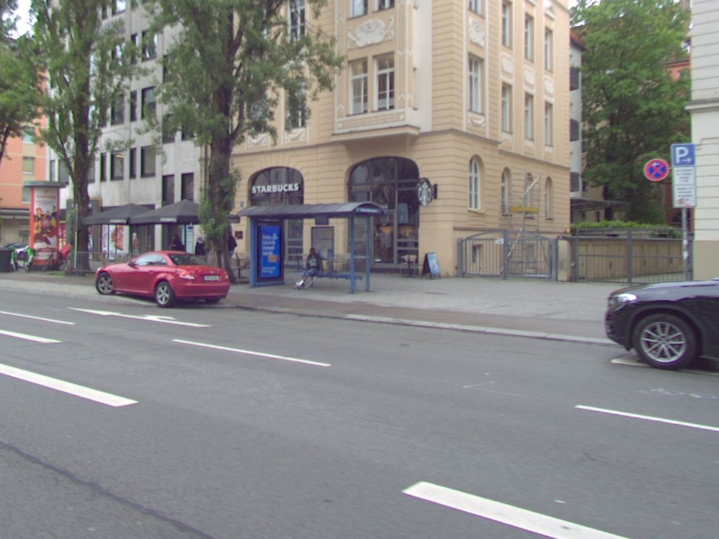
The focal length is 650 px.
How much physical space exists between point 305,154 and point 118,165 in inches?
749

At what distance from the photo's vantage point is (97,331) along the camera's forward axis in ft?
35.3

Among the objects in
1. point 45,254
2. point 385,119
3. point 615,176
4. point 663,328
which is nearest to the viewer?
point 663,328

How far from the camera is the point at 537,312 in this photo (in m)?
15.4

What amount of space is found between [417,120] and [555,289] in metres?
8.80

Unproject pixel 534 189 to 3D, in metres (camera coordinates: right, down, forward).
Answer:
(8.10, -3.69, 31.64)

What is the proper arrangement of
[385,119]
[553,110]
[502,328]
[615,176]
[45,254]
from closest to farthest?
[502,328], [385,119], [45,254], [553,110], [615,176]

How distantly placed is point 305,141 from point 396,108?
546cm

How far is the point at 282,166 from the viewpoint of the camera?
98.9ft

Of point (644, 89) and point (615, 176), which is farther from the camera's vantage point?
point (644, 89)

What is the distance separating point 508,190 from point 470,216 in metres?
6.75

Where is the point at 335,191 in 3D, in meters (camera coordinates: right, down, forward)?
(-1.04, -3.30, 28.29)

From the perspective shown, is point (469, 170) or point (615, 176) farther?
point (615, 176)

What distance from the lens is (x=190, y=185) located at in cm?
3706

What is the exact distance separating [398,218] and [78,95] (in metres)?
13.4

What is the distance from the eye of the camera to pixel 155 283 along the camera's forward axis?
1545cm

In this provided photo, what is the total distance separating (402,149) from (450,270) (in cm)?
508

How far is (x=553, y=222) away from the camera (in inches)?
1446

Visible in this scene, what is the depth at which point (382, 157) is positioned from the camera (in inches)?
1067

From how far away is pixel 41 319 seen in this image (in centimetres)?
1224

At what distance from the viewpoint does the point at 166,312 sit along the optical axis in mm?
14324

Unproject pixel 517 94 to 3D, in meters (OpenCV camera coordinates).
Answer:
(7.58, -8.29, 32.45)

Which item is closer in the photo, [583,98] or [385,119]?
[385,119]
